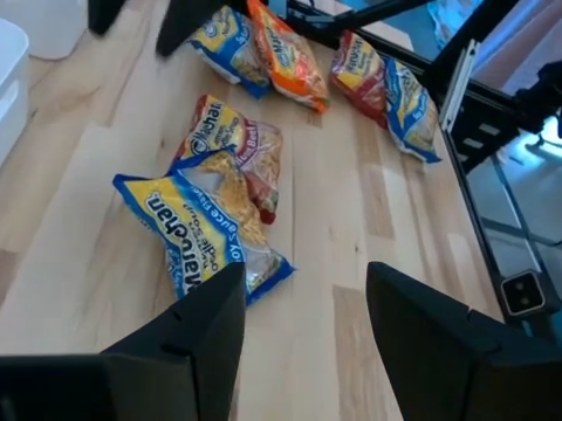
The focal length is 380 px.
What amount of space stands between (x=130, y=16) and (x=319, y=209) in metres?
0.35

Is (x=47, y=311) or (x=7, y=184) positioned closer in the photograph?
(x=47, y=311)

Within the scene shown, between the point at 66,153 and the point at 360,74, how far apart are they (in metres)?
0.42

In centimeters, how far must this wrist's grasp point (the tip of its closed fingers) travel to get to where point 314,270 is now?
27.4

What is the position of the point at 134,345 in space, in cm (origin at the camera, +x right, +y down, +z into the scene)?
(-2.4, 2.2, 6.0)

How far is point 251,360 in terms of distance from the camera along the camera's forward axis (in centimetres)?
30.2

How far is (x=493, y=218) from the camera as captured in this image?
265.5 centimetres

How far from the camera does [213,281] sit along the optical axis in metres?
0.09

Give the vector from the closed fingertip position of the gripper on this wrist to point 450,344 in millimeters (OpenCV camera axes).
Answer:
(22, 3, -44)

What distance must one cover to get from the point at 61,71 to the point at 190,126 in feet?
0.47

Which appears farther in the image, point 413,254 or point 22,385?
point 413,254

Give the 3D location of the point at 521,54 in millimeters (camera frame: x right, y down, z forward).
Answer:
(1882, -1224, 2989)

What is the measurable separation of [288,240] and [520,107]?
0.72 m

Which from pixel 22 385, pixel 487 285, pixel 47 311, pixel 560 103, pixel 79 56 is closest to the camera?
pixel 22 385

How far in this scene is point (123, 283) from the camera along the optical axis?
0.970ft

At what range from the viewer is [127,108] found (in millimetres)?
400

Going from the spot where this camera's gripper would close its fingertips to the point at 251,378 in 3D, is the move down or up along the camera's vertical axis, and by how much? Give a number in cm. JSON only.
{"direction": "down", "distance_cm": 11.2}

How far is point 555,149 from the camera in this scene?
12.453ft

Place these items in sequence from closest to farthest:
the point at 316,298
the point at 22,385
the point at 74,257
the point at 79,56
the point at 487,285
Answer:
the point at 22,385, the point at 74,257, the point at 316,298, the point at 79,56, the point at 487,285

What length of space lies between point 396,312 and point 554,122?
987 mm

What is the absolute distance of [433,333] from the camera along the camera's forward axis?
7.1cm

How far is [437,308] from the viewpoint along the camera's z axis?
0.249 feet

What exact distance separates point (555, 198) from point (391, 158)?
11.138ft

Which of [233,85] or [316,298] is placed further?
[233,85]

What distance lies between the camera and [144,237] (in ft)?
1.07

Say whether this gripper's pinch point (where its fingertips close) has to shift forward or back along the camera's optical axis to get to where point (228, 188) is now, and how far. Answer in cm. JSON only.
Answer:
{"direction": "forward", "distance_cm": 21.7}

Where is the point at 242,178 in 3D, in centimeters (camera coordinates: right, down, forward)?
(-3.4, -2.9, 34.0)
